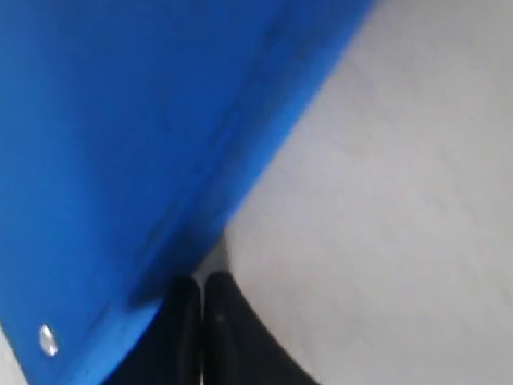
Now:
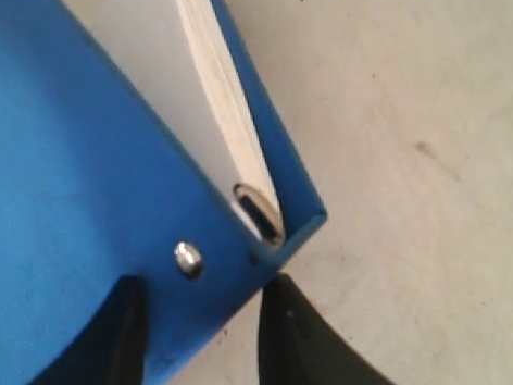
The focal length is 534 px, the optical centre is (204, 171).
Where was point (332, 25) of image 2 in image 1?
out of view
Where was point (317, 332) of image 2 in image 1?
on the gripper
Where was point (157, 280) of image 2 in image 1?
moved
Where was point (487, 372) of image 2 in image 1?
[439, 142]
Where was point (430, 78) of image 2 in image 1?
out of view
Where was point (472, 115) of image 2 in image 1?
out of view
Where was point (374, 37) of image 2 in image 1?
out of view
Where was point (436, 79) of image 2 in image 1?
out of view
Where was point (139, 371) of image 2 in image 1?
on the gripper
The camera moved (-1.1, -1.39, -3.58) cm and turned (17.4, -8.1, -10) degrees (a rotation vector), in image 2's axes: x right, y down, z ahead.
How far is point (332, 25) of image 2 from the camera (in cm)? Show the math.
Same point in image 1: out of view, so can't triangulate
Estimated depth ≈ 17.4 cm
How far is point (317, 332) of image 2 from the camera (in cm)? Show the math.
Same point in image 1: it moves with the camera, so can't triangulate
Estimated depth ≈ 9.2 cm
